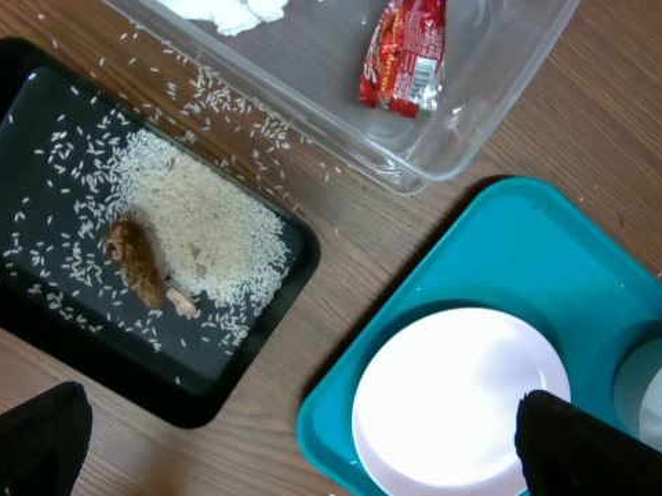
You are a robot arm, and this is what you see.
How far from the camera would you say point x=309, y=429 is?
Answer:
approximately 0.383 meters
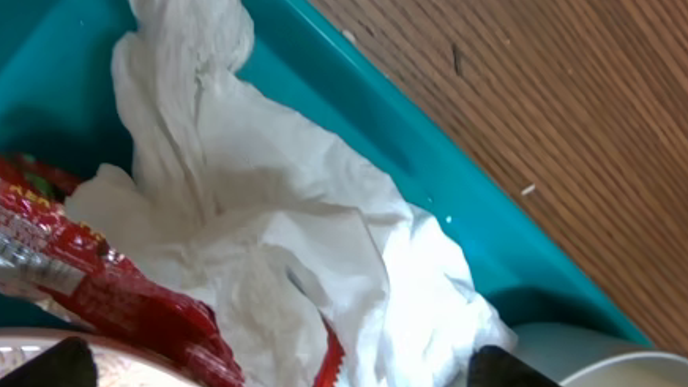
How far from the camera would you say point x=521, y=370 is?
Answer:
approximately 0.084 meters
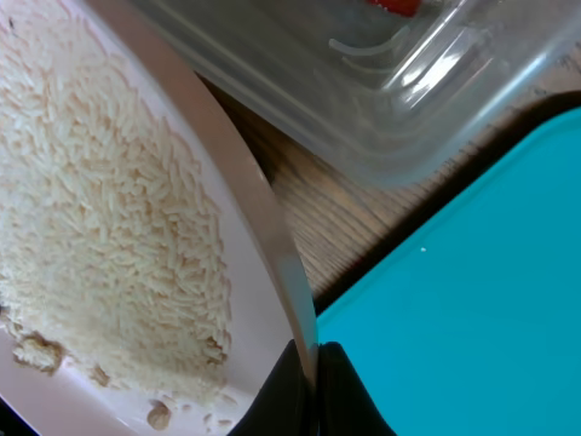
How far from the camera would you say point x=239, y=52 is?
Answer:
approximately 0.206 meters
